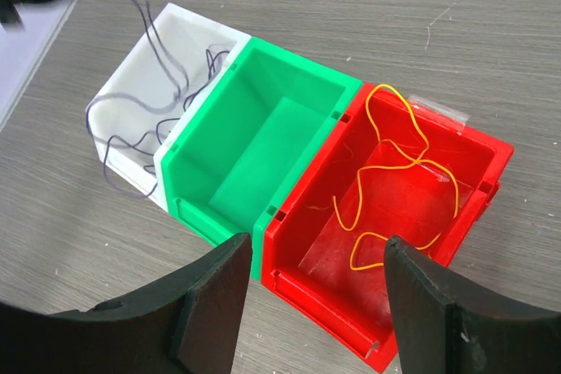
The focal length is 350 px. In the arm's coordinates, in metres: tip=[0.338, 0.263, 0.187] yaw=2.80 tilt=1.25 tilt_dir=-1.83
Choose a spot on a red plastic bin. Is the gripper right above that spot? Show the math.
Red plastic bin: at (348, 301)
Where the gripper would land: (369, 289)
Error right in the image ≈ -0.018 m
Error up in the image ≈ -0.010 m
Image right, in the arm's axes = (cos(yaw), sin(yaw)) = (cos(2.80), sin(2.80)) = (-0.942, 0.335)
Image up, in the arm's axes = (-sin(yaw), cos(yaw)) = (-0.335, -0.942)
Move = error right × image right + error up × image up = -0.018 × (-0.942, 0.335) + (-0.010) × (-0.335, -0.942) = (0.020, 0.003) m
New position = tip + move = (0.338, 0.263) + (0.020, 0.003) = (0.358, 0.266) m
Distance to move = √(0.020² + 0.003²) = 0.02022 m
Lined up (within 0.02 m)? 0.02022 ≥ 0.02, so no
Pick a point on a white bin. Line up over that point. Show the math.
White bin: at (190, 34)
Where the gripper would land: (369, 289)
Error right in the image ≈ -0.171 m
Error up in the image ≈ 0.269 m
Image right, in the arm's axes = (cos(yaw), sin(yaw)) = (cos(2.80), sin(2.80)) = (-0.942, 0.335)
Image up, in the arm's axes = (-sin(yaw), cos(yaw)) = (-0.335, -0.942)
Move = error right × image right + error up × image up = -0.171 × (-0.942, 0.335) + 0.269 × (-0.335, -0.942) = (0.071, -0.311) m
New position = tip + move = (0.338, 0.263) + (0.071, -0.311) = (0.409, -0.048) m
Distance to move = √(0.071² + (-0.311)²) = 0.319 m
Lined up to begin with (within 0.02 m)? 0.319 ≥ 0.02, so no
